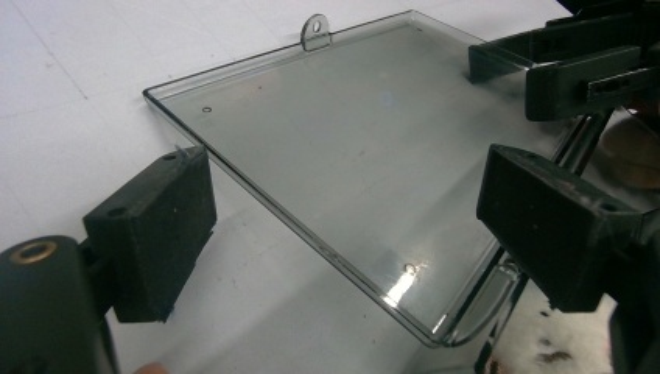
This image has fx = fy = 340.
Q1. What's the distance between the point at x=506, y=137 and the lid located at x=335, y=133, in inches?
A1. It comes to 4.2 inches.

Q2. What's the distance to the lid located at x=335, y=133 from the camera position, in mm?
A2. It's roughly 153 millimeters from the lens.

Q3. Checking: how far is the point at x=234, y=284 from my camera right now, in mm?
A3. The depth is 103 millimeters.

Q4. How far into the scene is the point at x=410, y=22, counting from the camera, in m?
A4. Roughly 0.236 meters from the viewpoint.

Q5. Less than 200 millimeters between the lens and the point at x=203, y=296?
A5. Yes

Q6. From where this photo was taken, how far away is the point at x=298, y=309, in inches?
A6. 4.2 inches or so.

